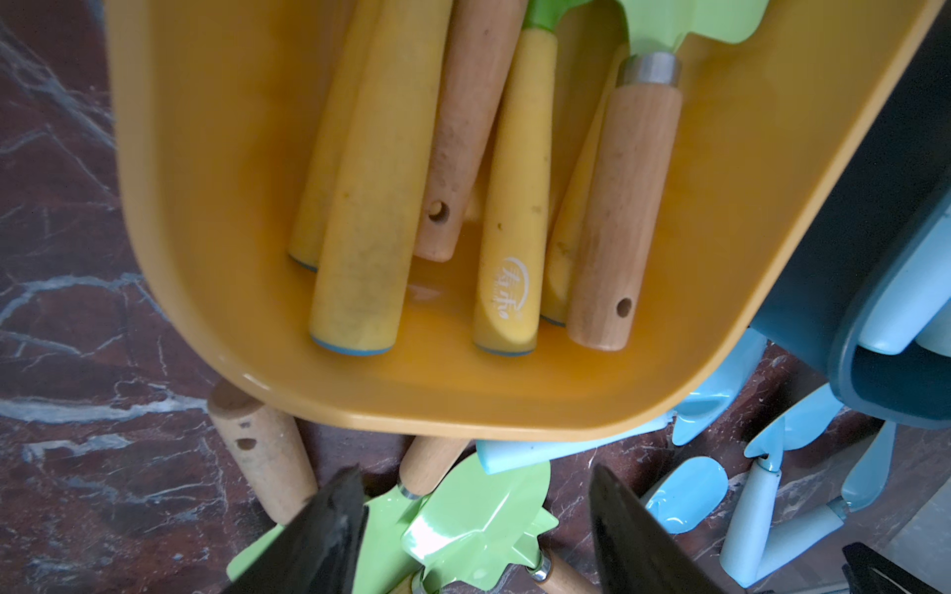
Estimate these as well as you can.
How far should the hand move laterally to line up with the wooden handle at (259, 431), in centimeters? 7.8 cm left
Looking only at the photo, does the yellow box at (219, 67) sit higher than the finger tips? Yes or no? Yes
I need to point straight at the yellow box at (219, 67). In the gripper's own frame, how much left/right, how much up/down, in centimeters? 5.3 cm left, then 9.7 cm up
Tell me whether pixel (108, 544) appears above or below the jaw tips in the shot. Below
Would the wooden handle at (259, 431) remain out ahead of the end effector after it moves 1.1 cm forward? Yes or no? Yes
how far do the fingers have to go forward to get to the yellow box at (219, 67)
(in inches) 0.8 in
